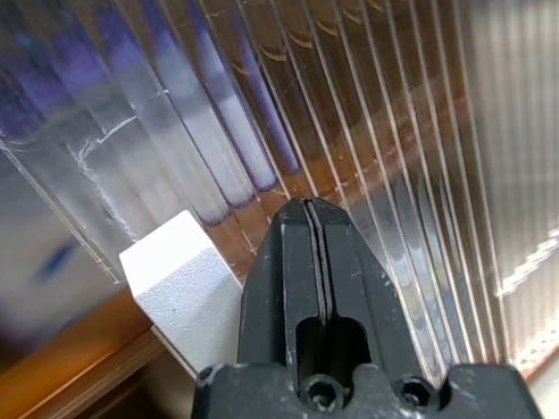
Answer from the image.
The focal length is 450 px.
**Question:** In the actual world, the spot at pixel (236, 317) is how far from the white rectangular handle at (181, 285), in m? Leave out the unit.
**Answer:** 0.014

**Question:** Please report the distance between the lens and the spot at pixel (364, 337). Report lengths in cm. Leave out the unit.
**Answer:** 6.9

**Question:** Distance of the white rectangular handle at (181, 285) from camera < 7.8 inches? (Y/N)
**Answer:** Y

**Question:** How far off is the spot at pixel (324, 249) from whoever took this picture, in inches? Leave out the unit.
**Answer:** 3.3

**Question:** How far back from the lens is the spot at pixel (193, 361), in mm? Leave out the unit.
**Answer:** 96

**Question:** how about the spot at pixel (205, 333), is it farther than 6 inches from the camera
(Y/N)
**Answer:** N

